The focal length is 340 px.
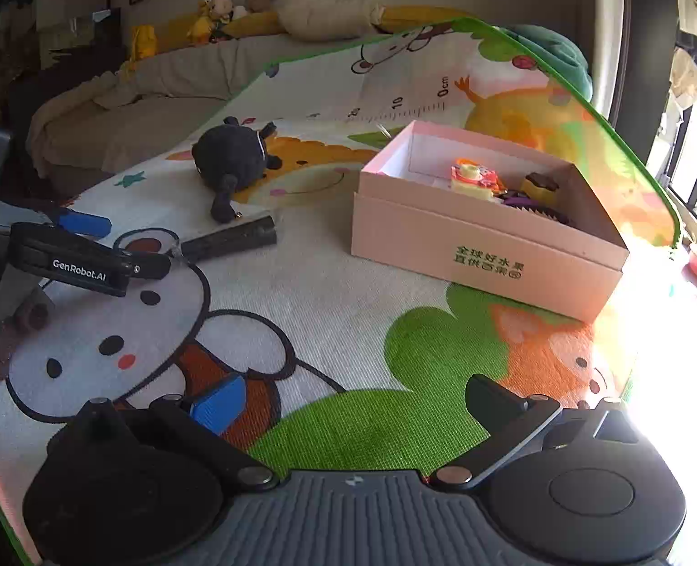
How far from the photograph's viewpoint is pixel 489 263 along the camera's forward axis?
226 millimetres

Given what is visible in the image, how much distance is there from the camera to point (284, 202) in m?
0.329

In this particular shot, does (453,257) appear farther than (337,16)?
No

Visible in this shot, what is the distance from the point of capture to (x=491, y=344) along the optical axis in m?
0.201

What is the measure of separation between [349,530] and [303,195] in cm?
32.7

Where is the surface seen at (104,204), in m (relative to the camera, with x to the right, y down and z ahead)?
(-0.289, -0.097, 0.319)

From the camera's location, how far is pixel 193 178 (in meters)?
0.370

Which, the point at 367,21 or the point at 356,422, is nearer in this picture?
the point at 356,422

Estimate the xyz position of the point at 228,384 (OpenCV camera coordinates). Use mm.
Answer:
(-44, 36, 113)

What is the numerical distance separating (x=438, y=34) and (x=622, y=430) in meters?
0.767

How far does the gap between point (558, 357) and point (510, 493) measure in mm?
184

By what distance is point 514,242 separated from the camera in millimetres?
211

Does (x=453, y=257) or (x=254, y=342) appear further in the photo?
(x=453, y=257)

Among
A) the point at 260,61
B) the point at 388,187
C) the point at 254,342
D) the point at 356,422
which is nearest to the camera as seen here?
the point at 356,422

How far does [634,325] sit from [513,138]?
334 mm

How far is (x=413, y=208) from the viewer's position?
8.84 inches

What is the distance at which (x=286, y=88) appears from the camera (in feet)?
2.560

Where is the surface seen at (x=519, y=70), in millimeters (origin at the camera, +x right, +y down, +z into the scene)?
(279, -354, 426)

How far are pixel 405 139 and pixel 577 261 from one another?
20.7 centimetres

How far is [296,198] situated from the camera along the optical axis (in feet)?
1.099

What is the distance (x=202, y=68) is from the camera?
51.32 inches

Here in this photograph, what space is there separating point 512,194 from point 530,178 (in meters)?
0.036

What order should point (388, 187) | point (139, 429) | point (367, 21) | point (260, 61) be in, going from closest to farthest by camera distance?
point (139, 429), point (388, 187), point (367, 21), point (260, 61)
